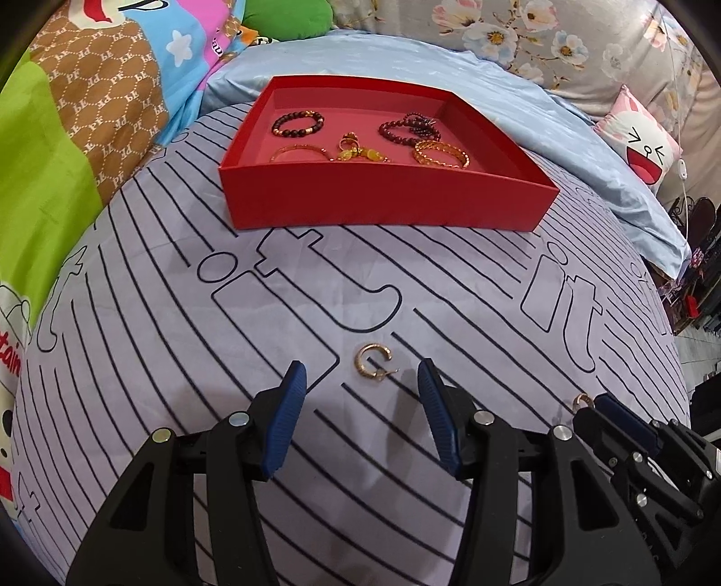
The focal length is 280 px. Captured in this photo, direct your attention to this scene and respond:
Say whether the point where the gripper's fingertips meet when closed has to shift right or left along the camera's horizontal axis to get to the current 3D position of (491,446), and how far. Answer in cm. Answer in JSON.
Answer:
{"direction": "right", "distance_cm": 3.6}

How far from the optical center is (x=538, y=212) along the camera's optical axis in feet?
0.607

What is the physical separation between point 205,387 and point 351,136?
24.4 centimetres

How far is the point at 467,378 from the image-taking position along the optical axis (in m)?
0.133

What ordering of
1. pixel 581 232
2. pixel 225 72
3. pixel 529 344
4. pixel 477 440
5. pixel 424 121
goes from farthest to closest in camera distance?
pixel 225 72, pixel 424 121, pixel 581 232, pixel 529 344, pixel 477 440

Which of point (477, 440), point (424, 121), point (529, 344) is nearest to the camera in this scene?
point (477, 440)

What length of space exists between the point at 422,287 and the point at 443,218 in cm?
6.0

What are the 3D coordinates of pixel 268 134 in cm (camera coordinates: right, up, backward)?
(-9.6, 16.7, -24.6)

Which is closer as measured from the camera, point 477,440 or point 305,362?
point 477,440

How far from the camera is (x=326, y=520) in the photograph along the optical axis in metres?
0.089

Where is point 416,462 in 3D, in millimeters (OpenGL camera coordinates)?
(26, -77, -108)

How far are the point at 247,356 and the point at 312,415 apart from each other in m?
0.043

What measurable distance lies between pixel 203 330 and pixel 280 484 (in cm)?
8.6

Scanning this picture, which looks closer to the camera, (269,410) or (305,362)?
(269,410)

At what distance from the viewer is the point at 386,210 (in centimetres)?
17.3

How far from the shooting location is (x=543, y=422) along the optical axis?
0.121 meters

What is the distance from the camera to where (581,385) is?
134mm

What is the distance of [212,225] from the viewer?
16.9 cm

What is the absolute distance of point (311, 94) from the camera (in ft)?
0.930

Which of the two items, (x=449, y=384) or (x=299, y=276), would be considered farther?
(x=299, y=276)

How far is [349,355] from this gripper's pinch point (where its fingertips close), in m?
0.007

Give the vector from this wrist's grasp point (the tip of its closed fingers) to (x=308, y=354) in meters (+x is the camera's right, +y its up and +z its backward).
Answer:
(-0.025, 0.005, 0.000)

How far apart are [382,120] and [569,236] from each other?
0.254m

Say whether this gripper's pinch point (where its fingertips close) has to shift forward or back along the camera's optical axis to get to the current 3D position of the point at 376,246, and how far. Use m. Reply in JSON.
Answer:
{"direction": "forward", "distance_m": 0.042}

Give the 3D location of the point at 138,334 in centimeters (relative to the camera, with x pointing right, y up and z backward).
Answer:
(-12.6, -2.4, -11.9)

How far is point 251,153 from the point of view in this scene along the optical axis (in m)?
0.194

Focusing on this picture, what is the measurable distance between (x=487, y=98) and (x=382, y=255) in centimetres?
44.6
